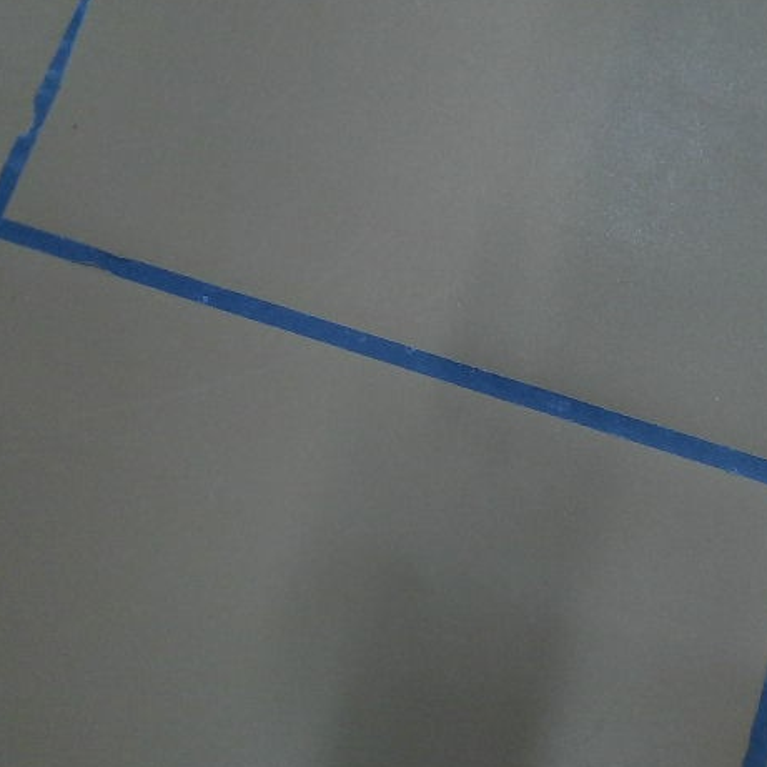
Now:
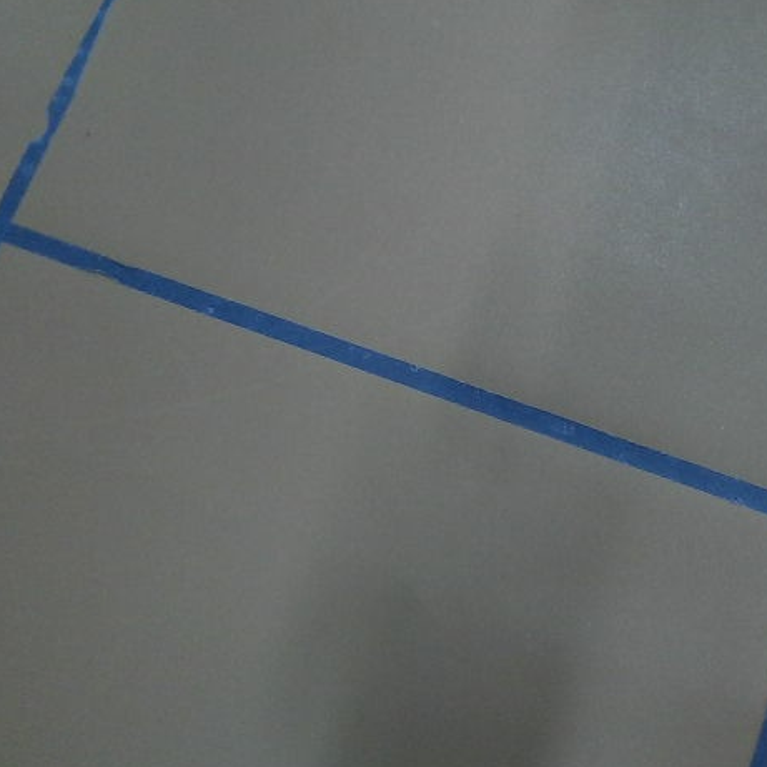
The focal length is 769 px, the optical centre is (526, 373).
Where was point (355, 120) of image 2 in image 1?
[341, 104]
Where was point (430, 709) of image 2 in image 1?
[436, 684]
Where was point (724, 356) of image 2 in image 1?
[716, 328]
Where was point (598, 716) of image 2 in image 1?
[601, 685]
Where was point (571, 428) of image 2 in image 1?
[567, 404]
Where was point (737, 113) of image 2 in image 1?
[724, 85]
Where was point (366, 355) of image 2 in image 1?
[361, 338]
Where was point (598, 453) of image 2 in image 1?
[594, 428]
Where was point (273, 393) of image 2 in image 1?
[270, 379]
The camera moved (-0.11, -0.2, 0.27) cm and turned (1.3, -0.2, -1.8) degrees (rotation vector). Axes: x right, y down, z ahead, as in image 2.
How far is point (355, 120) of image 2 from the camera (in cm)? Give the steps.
In image 1: (341, 104)
Lens distortion: small
Without the rotation = (341, 104) rotated by (-1.3, 0.2, 1.8) degrees = (353, 118)
Shift in x = 353 - 355 = -2 px, too small to triangulate
Estimated depth ≈ 36.0 cm
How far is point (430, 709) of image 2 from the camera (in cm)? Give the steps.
In image 1: (436, 684)
Lens distortion: small
Without the rotation = (436, 684) rotated by (-1.3, 0.2, 1.8) degrees = (428, 701)
Shift in y = 701 - 709 = -8 px, too small to triangulate
Estimated depth ≈ 31.1 cm
